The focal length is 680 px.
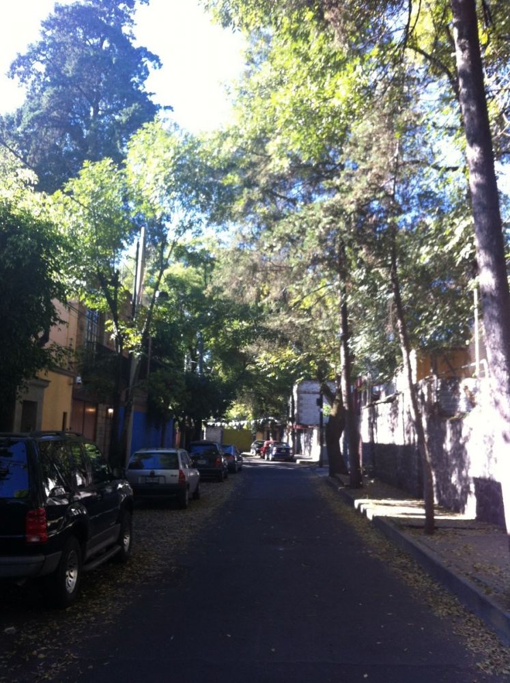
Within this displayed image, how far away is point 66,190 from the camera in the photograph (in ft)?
58.9

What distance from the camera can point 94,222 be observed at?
17.0 metres

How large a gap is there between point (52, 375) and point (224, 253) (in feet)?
21.4

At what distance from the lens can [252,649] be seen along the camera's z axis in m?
5.71

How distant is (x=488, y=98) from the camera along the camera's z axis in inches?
451

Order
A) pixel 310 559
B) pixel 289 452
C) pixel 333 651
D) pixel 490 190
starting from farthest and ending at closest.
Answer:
pixel 289 452, pixel 310 559, pixel 490 190, pixel 333 651

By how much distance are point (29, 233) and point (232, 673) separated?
745 cm

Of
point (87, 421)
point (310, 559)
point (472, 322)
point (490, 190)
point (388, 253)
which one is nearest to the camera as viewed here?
point (490, 190)

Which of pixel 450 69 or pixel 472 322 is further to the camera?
pixel 472 322

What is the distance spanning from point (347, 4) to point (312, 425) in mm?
54317

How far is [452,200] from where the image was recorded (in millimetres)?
12914

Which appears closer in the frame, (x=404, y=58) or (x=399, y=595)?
(x=399, y=595)

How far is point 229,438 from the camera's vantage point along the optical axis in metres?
67.1

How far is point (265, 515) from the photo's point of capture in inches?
627

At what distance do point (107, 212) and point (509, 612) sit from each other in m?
13.6

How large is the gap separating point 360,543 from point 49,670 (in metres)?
7.58

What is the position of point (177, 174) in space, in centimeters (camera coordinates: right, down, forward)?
(-211, -456, 1847)

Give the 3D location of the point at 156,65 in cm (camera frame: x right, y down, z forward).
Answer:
(-496, -1392, 3406)

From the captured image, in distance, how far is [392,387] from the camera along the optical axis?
84.5 ft

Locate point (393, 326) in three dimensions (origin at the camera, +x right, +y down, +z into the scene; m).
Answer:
(3.11, -0.35, 15.18)

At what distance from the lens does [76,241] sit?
16.5 meters

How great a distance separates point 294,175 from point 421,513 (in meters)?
9.11

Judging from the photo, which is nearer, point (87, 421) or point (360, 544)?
point (360, 544)
